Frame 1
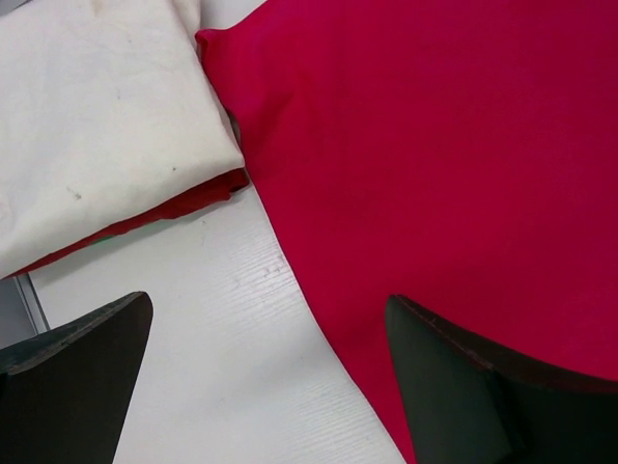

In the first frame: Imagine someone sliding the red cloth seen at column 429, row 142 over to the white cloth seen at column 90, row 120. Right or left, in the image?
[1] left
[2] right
1
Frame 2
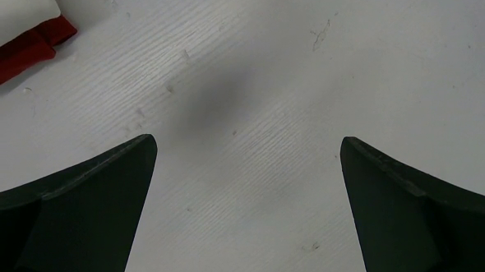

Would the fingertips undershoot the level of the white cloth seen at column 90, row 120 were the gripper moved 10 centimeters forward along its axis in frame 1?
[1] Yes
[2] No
1
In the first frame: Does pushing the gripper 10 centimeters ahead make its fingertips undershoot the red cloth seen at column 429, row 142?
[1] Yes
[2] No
1
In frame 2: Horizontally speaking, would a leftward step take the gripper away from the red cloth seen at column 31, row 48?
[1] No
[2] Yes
1
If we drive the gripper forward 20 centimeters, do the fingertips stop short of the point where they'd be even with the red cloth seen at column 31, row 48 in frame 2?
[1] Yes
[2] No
2
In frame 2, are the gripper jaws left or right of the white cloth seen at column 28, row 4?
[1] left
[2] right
2
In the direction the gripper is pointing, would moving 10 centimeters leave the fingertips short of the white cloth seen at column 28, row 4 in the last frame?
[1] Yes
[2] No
2
